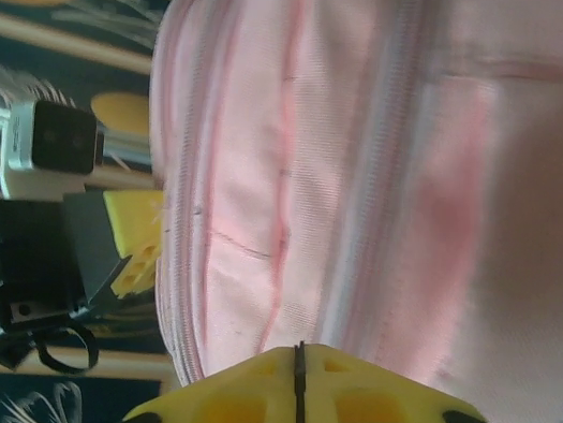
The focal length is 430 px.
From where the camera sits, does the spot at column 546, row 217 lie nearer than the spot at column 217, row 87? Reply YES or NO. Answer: YES
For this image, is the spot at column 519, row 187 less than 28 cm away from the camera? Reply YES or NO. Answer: YES
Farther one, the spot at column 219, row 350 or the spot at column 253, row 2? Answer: spot at column 219, row 350
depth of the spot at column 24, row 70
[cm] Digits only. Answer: 68.8
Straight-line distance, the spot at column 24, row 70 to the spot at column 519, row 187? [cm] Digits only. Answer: 77.9
